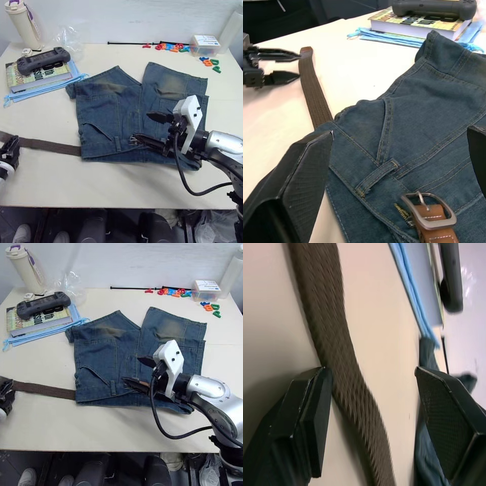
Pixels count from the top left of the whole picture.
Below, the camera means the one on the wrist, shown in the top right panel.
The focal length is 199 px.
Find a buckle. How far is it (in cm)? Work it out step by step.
Location: (430, 211)
Opposite edges: (413, 193), (445, 227)
Apparent size = √((445 − 413)² + (227 − 193)²) = 47 px
Real size ≈ 4.0 cm
Depth = focal length × real size / apparent size = 199 × 4.0 / 47 = 16.9 cm
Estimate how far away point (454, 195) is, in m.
0.191
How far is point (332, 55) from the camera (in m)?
0.470
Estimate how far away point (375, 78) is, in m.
0.383
